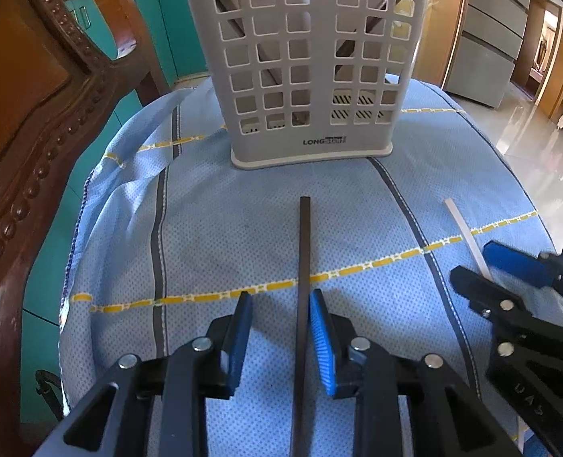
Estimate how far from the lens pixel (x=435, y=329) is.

Looking through the camera, pixel (x=435, y=329) is about 10.9 cm away.

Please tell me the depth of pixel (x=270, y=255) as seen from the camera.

The range from the camera to pixel (x=270, y=255) is 13.9 cm.

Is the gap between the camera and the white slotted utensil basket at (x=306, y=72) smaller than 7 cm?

No

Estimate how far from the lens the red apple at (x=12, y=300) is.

I don't see a red apple.

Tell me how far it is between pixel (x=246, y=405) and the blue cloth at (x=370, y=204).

The Euclidean distance from pixel (x=246, y=405) to the blue cloth at (x=370, y=204) measures 14.1 cm.

